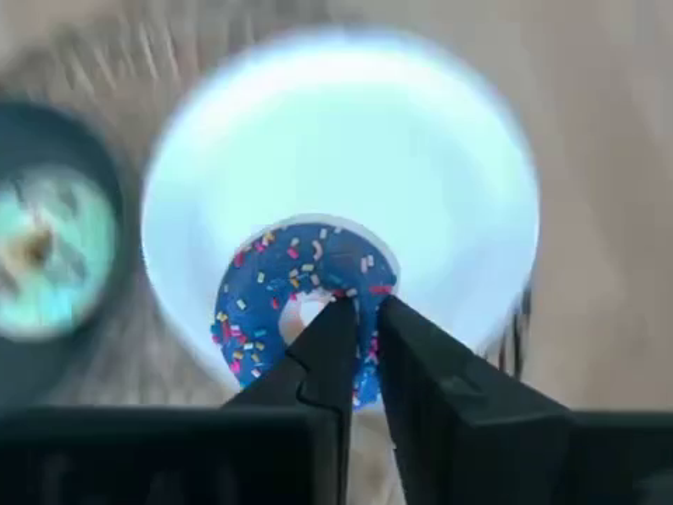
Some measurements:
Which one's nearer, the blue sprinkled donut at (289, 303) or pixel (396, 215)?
Closer: the blue sprinkled donut at (289, 303)
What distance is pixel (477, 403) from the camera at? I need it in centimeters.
The camera is 6.2 centimeters from pixel (477, 403).
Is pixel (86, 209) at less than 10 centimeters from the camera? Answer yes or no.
no
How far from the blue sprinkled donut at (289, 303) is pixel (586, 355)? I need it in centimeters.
Approximately 17.8 centimeters.
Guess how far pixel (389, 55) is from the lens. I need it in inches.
10.0 inches or so.
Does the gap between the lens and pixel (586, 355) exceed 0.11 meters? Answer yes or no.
yes
